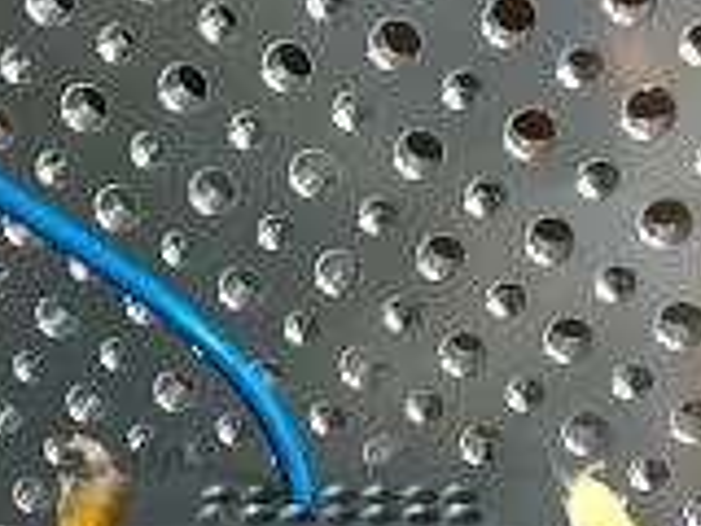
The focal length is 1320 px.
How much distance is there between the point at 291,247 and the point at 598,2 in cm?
7.1

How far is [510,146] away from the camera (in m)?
0.236

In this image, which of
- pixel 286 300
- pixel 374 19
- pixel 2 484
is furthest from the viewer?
pixel 2 484

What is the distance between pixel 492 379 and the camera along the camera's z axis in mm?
252

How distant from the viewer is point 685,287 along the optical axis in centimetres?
23.9

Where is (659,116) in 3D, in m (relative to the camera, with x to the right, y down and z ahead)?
(0.054, -0.025, 0.234)

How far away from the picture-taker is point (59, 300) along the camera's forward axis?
0.870 ft

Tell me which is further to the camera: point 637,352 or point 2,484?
point 2,484

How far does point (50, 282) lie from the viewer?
0.263 metres

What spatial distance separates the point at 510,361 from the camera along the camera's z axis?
250 mm

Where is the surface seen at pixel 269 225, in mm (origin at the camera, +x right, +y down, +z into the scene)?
(-16, -7, 252)

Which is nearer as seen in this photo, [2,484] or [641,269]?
[641,269]

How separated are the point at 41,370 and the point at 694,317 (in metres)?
0.131

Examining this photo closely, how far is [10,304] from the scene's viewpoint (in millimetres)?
266

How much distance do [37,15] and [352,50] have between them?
0.059m

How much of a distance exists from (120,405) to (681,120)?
12.4cm

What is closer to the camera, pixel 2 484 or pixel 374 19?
pixel 374 19

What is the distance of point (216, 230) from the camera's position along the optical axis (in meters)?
0.251

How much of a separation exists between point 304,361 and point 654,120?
3.16 inches

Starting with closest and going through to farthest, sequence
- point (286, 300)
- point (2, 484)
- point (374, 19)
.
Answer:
point (374, 19) → point (286, 300) → point (2, 484)

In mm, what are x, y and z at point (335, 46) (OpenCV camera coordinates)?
(-3, -38, 234)

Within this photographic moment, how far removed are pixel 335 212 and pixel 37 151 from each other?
59mm

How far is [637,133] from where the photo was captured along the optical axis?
23.1 centimetres
